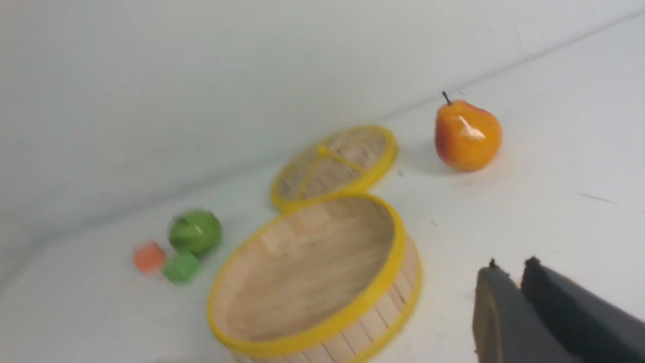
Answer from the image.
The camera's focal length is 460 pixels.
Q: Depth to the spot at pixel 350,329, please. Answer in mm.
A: ~362 mm
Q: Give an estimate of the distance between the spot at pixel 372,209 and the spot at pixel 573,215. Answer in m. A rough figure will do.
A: ~0.19 m
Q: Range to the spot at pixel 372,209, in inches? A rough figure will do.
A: ~19 in
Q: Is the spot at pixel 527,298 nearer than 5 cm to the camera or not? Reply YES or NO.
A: NO
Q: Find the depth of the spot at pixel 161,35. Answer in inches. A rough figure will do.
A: ~29 in
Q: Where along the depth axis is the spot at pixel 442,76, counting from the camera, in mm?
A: ~752 mm
